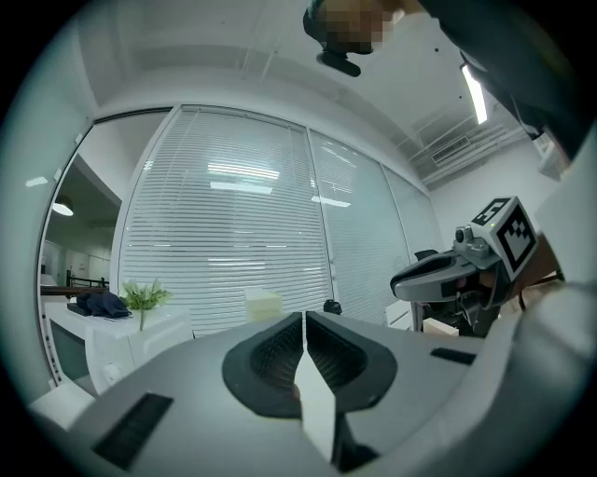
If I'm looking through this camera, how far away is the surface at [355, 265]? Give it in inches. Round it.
Around 36 inches.
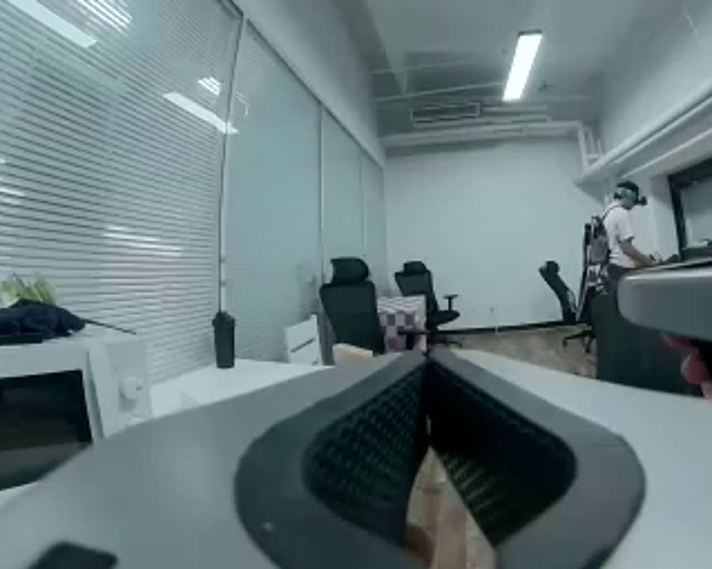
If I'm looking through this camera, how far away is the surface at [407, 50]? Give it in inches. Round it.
Around 112 inches.
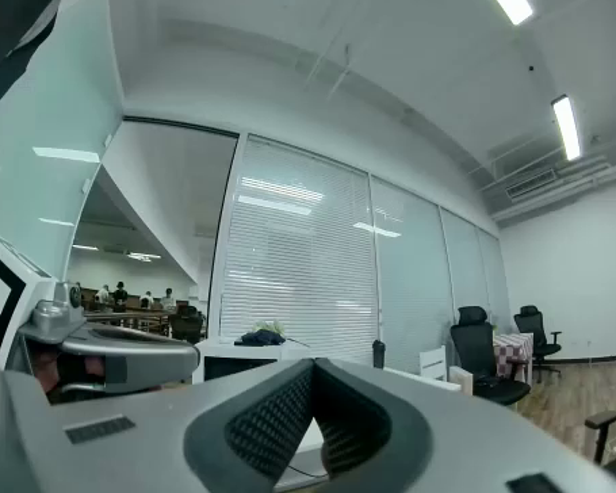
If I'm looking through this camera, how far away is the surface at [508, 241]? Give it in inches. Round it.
Around 111 inches.
